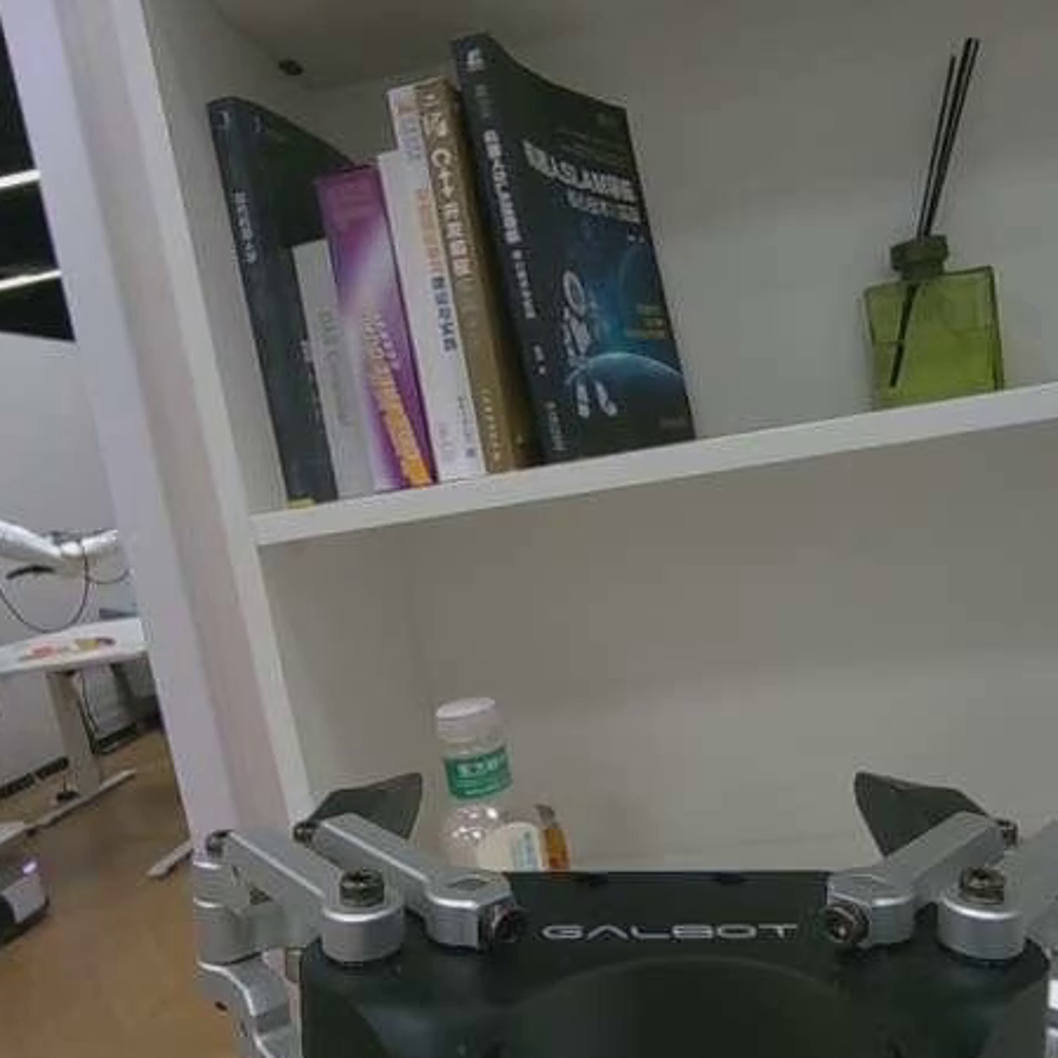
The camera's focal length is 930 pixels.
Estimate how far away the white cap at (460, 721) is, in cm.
59.0
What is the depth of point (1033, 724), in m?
0.75
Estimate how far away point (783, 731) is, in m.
0.78
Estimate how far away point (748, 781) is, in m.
0.79
